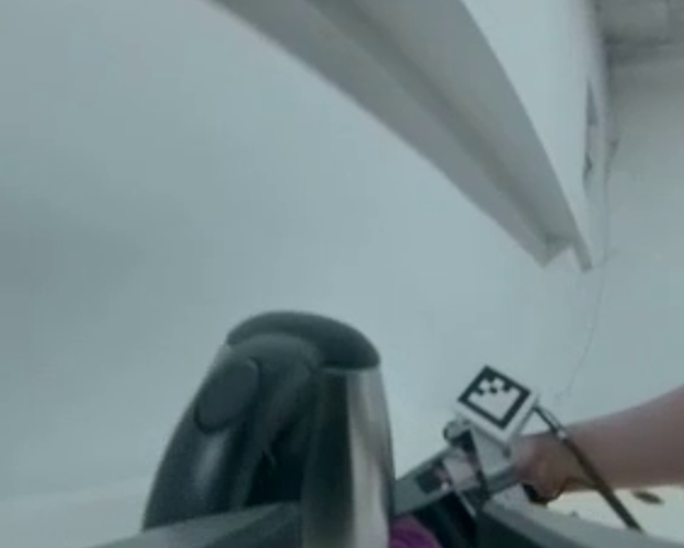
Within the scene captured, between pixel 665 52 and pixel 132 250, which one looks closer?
pixel 132 250

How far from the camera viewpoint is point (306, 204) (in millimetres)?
470

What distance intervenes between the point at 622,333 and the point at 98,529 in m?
1.900

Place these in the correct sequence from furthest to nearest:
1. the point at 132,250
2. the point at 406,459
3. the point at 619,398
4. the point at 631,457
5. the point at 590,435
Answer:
the point at 619,398, the point at 406,459, the point at 132,250, the point at 590,435, the point at 631,457

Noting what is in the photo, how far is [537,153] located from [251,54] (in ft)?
2.047

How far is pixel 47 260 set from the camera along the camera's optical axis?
27.8 centimetres

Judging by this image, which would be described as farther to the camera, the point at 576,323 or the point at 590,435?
the point at 576,323

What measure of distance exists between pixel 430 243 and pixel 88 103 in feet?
1.847

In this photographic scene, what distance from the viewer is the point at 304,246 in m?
0.474

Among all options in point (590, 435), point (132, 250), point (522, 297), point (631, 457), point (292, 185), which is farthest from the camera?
point (522, 297)

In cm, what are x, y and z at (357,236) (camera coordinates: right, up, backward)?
(2.3, 5.6, -54.3)

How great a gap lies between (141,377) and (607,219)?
1.968 meters

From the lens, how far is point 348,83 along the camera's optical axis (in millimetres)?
494

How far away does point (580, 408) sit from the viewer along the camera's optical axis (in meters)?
1.418

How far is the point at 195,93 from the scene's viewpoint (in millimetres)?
353

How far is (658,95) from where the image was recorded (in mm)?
1476

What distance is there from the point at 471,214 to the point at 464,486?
0.658m

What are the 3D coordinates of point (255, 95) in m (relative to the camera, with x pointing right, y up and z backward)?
(-0.098, 0.202, -0.402)

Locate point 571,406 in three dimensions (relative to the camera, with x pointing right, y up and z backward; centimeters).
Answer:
(108.7, -60.8, -144.9)

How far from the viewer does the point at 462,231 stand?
77.0 cm

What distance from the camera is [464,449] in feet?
0.862

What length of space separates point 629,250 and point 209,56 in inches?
73.06

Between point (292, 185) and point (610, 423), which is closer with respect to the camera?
point (610, 423)
